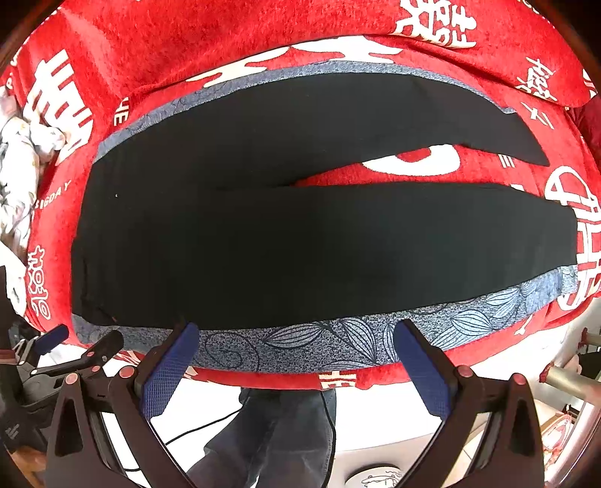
If I'm looking through this camera, how far away is pixel (449,311) in inches?
Answer: 5.5 inches.
If I'm looking through this camera, how far away is pixel (183,395) in inches?
Answer: 30.1 inches.
If I'm looking through this camera, how far away is the grey-blue leaf-print mat seen at (338,338) in inches?
Answer: 5.8 inches.
If I'm looking through this camera, how far away is pixel (467,190) in inches?
Answer: 5.6 inches.
If I'm looking through this camera, how far away is pixel (154,222) in inches?
Answer: 6.6 inches.
If I'm looking through this camera, how far away is pixel (468,259) in inches?
Answer: 5.4 inches.
Out of pixel (261,383) and pixel (309,248), which one is the farther away?
Answer: Pixel (261,383).
